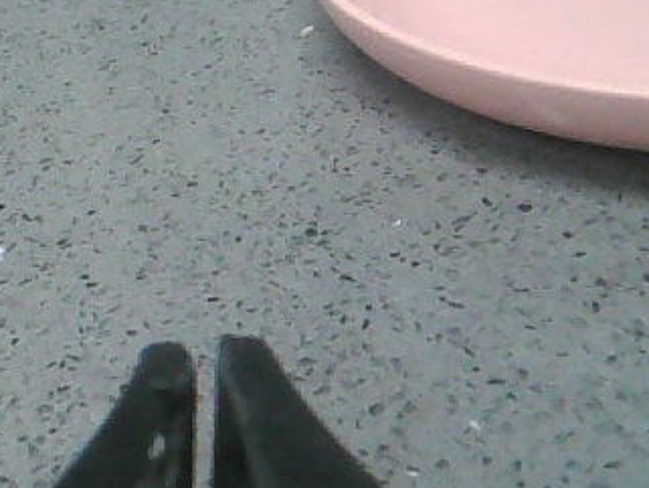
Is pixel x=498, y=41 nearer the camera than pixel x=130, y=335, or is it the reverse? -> pixel x=130, y=335
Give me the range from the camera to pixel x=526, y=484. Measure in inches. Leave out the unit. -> 6.3
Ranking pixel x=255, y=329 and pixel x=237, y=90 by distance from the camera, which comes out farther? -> pixel x=237, y=90
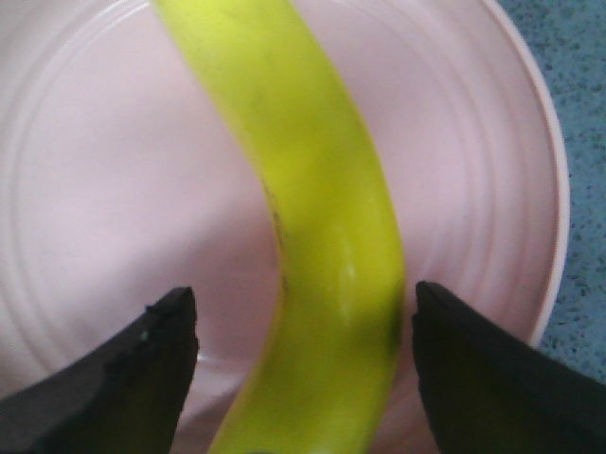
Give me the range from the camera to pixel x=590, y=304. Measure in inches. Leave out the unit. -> 6.4
